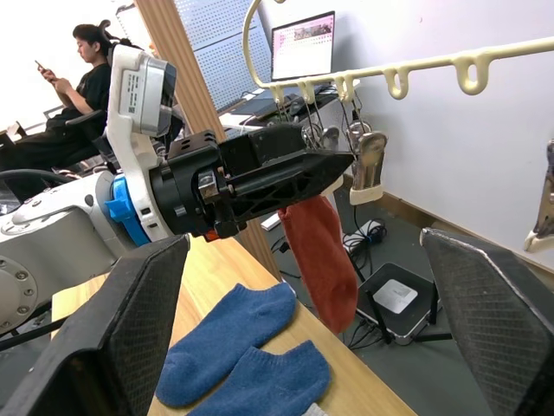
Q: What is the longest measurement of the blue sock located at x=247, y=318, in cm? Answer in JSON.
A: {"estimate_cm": 18.9}
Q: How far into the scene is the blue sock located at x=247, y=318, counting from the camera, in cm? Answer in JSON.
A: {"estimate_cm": 41.5}
